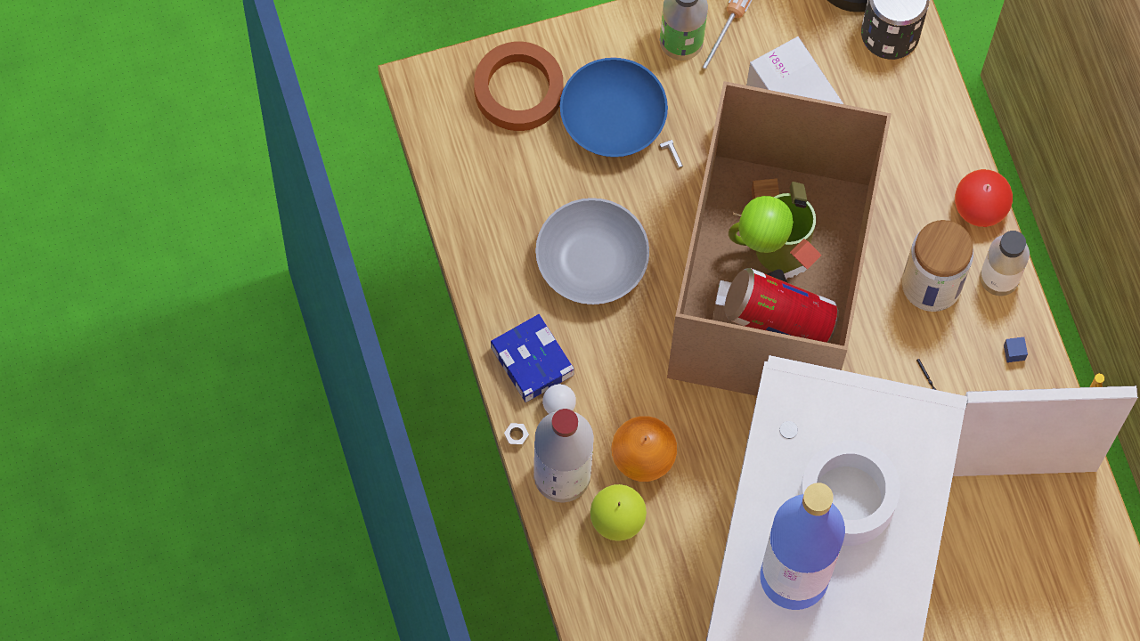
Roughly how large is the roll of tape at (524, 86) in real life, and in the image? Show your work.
True size ≈ 11.0 cm
Endpoints: (474, 86), (563, 86)
Apparent size = 563 - 474 = 89 px
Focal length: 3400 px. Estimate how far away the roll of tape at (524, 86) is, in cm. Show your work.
Depth = focal length · true size / apparent size = 3400 · 11.0 / 89 = 420.2 cm
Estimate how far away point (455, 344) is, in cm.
477.7
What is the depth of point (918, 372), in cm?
410.6
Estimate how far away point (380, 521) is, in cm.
422.6
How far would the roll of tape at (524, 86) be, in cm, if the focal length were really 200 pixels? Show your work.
Depth = focal length · true size / apparent size = 200 · 11.0 / 89 = 24.7 cm
